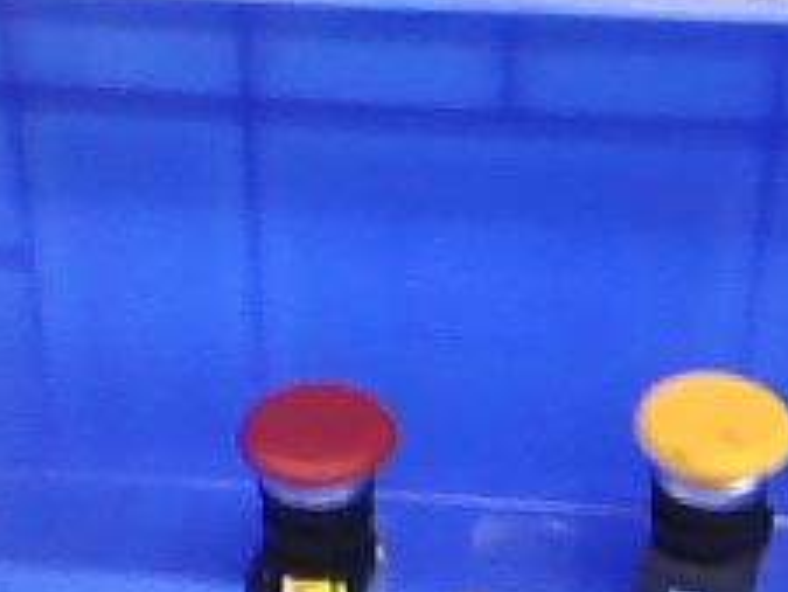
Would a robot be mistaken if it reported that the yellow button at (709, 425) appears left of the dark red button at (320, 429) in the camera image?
yes

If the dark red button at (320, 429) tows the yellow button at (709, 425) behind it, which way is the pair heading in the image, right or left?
left

